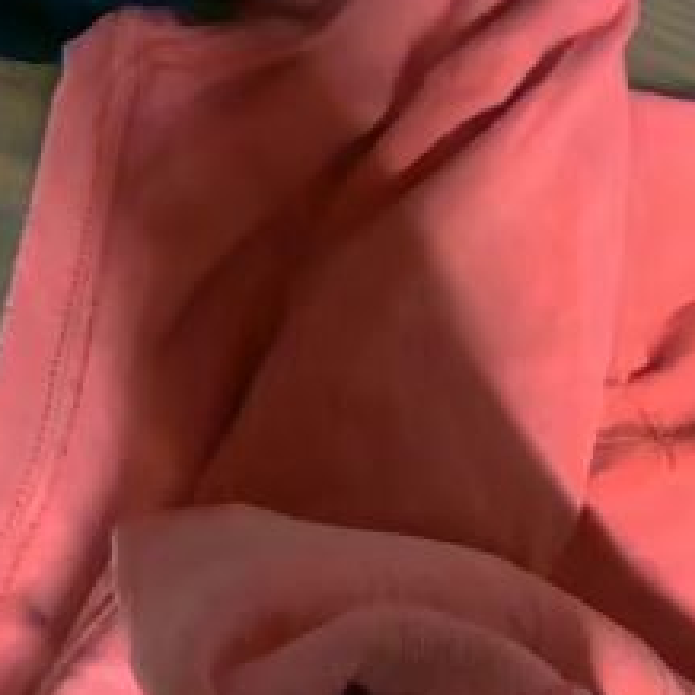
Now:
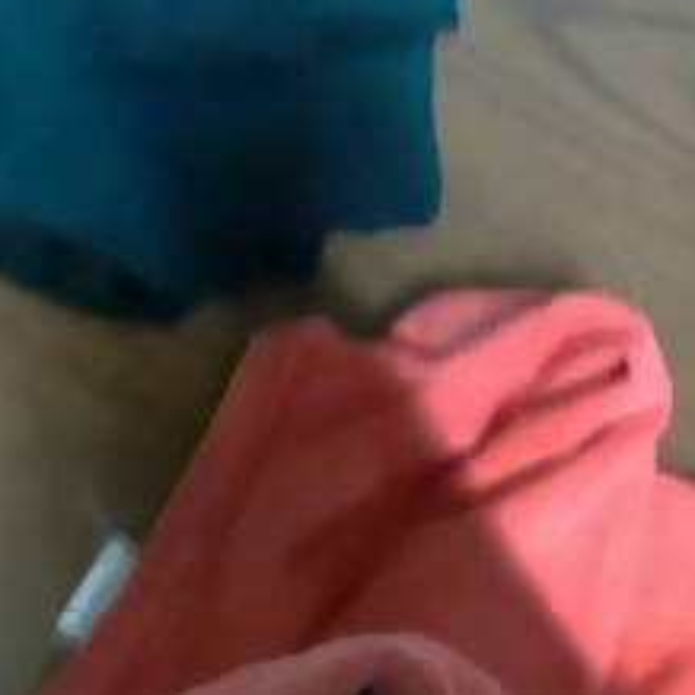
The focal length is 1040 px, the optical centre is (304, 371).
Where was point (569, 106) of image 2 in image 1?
out of view
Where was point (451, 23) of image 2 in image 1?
out of view
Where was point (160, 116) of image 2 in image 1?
out of view
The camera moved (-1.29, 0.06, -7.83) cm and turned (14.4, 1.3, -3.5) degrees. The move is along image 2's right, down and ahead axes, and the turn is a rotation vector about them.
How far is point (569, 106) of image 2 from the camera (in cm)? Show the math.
In image 1: out of view, so can't triangulate
Depth ~ 44.7 cm
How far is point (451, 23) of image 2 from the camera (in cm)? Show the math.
In image 1: out of view, so can't triangulate
Depth ~ 28.2 cm
